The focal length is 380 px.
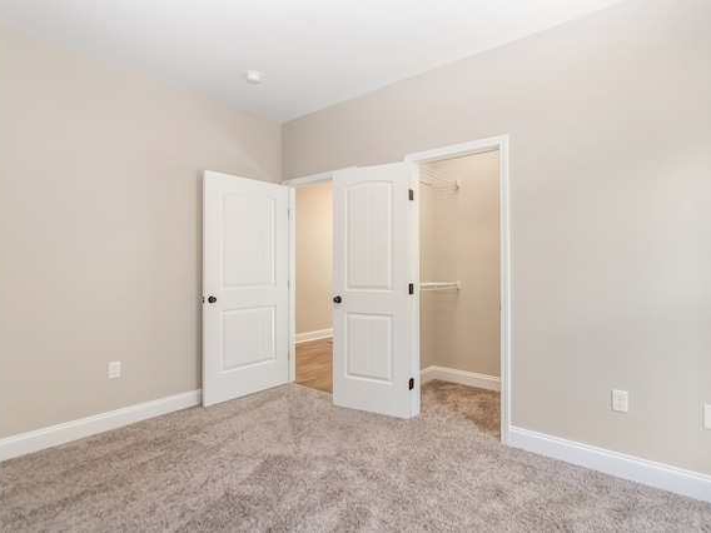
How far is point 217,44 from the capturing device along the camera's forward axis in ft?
8.71

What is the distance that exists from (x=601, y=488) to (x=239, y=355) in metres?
2.87

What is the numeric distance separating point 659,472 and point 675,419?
0.30 m

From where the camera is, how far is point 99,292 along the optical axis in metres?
2.86

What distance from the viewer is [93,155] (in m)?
2.84

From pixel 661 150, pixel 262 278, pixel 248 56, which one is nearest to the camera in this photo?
pixel 661 150

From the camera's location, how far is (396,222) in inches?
119

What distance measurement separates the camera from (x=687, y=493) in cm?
191

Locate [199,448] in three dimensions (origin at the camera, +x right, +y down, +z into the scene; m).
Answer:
(-1.03, 1.21, 2.54)

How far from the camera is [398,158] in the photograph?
10.3ft

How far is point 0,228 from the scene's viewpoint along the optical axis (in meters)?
2.45

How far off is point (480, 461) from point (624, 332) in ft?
3.74

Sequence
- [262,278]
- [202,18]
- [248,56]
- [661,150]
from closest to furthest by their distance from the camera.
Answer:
[661,150] → [202,18] → [248,56] → [262,278]

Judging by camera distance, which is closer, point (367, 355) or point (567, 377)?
point (567, 377)

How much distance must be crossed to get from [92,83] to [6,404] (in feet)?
7.43

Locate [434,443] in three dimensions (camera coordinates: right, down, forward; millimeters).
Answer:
(542, 1201, 2551)

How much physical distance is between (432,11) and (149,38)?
1875mm

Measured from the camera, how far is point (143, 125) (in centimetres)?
310

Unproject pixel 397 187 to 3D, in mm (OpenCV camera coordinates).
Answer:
(338, -634, 3015)

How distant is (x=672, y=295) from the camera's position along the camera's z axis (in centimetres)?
197

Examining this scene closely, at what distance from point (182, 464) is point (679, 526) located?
103 inches

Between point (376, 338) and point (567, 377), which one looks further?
point (376, 338)

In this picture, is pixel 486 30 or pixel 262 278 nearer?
pixel 486 30
